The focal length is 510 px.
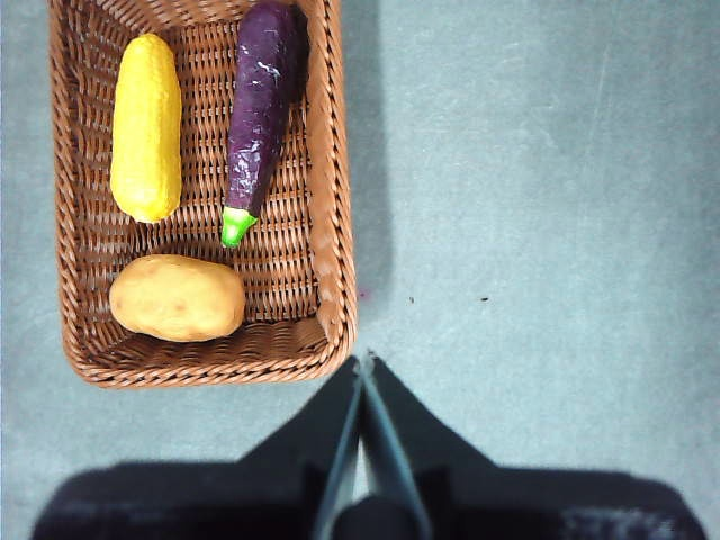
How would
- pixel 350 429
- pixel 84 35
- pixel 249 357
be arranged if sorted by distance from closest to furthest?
pixel 350 429
pixel 249 357
pixel 84 35

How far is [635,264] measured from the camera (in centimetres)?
35.9

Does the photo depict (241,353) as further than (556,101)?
No

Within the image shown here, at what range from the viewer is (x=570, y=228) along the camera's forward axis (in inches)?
14.28

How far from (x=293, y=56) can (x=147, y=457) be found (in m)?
0.312

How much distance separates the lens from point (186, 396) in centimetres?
38.5

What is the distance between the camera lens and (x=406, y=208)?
0.371 meters

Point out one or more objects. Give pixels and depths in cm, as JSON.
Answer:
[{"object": "purple eggplant", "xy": [261, 107], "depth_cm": 33.9}, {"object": "tan potato", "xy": [176, 297], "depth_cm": 32.2}, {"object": "woven basket", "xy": [332, 181], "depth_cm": 30.6}, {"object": "yellow corn", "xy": [147, 126], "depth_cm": 34.1}]

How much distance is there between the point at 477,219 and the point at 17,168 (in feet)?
1.176

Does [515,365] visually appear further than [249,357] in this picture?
Yes

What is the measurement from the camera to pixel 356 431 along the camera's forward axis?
104mm

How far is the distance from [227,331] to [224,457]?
0.112 metres

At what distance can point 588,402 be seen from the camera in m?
0.361

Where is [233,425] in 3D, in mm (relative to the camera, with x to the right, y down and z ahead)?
(-102, 118, 382)

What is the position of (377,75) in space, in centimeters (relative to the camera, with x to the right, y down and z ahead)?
(0.6, -14.2, 37.4)

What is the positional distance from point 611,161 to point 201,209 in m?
0.299

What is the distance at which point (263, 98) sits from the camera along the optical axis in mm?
339

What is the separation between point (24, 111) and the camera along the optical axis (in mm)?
400
